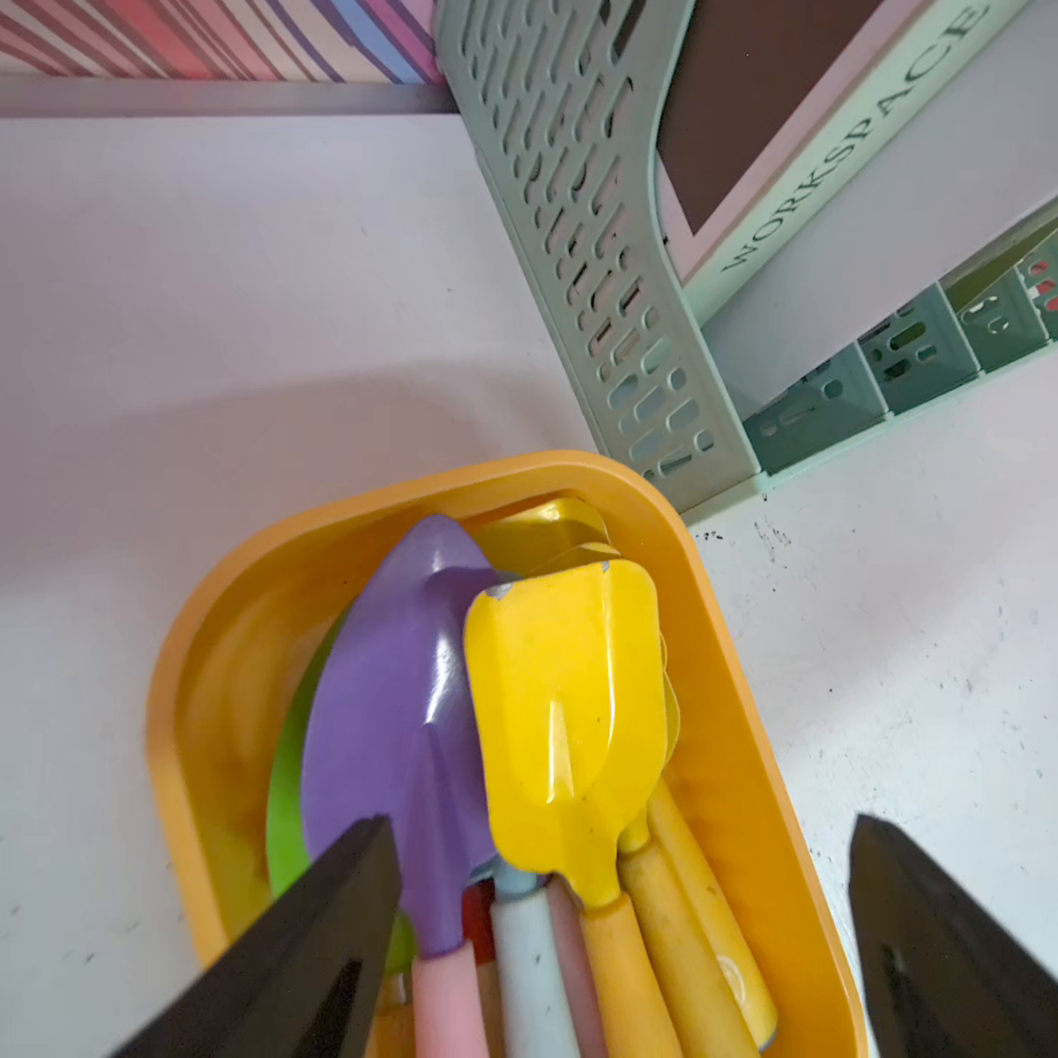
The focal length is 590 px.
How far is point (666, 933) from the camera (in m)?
0.200
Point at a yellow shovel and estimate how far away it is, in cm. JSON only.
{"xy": [565, 697], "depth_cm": 18.6}
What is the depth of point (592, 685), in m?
0.191
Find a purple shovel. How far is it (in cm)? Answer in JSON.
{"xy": [400, 697], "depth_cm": 17.1}
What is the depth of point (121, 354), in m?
0.206
